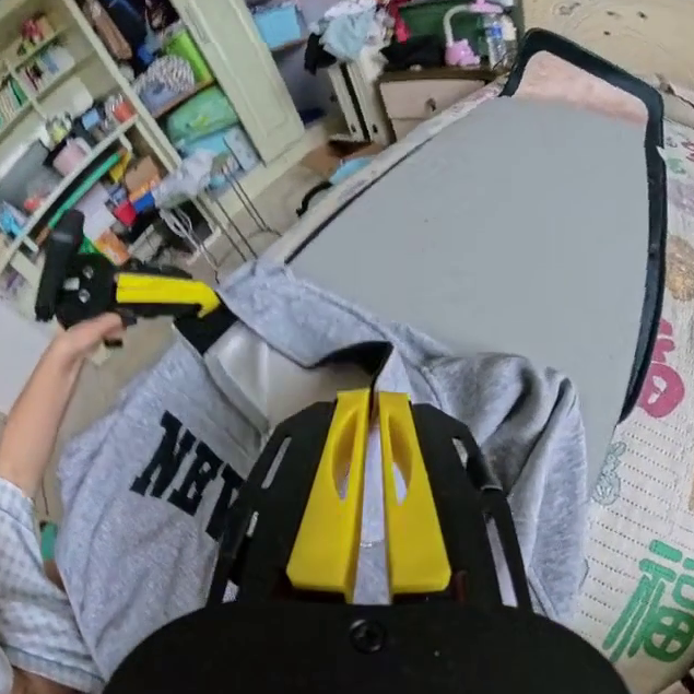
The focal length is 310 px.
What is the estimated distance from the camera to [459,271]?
34.7cm

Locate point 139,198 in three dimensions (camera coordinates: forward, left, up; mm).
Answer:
(1527, 1229, 920)

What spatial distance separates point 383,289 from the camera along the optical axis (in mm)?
369

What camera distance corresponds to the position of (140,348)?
5.145 feet

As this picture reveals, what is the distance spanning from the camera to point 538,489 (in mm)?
163

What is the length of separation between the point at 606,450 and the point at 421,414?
0.709ft

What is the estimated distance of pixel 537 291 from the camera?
0.297 meters

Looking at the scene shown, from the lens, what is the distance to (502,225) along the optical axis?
374 millimetres

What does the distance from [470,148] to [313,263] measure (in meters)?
0.423

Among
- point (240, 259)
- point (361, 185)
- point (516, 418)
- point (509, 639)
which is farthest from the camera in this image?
point (240, 259)

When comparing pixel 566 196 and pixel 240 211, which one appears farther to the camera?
pixel 240 211

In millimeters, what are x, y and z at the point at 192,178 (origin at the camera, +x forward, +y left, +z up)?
(1000, 570, 636)

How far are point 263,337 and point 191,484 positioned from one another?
0.193 m

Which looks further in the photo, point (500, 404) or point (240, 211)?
point (240, 211)

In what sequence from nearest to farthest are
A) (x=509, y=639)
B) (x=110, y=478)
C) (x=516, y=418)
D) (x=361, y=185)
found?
(x=509, y=639) → (x=516, y=418) → (x=110, y=478) → (x=361, y=185)

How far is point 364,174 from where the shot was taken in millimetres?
633

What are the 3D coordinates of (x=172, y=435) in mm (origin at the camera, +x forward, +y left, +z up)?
(361, 233, -107)

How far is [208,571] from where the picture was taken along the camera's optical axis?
242mm

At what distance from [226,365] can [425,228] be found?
1.055 feet

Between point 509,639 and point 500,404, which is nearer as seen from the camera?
point 509,639

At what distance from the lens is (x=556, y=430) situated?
7.29 inches

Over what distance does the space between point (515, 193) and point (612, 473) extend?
16.26 inches
